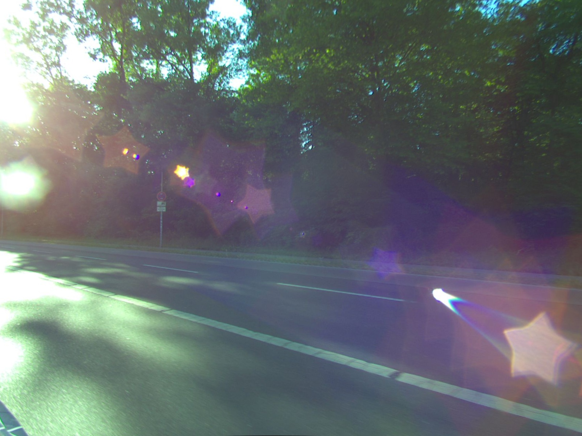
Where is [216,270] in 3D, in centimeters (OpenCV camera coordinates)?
(-232, 157, 1115)

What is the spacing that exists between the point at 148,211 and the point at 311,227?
16.8 m

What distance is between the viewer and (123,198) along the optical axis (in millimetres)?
31704

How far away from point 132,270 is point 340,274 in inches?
255

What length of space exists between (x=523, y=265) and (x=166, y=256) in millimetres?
13516

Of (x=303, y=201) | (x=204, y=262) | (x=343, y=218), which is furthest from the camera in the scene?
(x=303, y=201)

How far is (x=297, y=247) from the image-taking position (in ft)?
62.4

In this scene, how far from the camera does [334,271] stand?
33.9 feet

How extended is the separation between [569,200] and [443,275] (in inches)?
376

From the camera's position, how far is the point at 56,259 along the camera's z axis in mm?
14930

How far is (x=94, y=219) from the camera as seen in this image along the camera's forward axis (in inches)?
1354

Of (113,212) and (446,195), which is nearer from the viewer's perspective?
(446,195)

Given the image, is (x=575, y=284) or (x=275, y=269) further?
(x=275, y=269)

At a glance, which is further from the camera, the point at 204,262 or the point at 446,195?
the point at 446,195

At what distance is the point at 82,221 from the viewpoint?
119 feet

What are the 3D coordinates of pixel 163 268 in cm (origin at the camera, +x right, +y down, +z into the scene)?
(-416, 160, 1161)

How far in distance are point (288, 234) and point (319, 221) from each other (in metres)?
1.94

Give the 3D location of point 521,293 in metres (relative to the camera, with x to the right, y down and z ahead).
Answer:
(4.33, 1.38, 7.05)

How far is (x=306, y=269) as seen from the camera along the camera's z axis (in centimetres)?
1079

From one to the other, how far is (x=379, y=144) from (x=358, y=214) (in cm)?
320

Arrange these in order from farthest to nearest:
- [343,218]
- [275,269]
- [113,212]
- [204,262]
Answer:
[113,212] > [343,218] > [204,262] > [275,269]

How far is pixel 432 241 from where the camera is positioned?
20343mm

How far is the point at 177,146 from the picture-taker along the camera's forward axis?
2289 centimetres
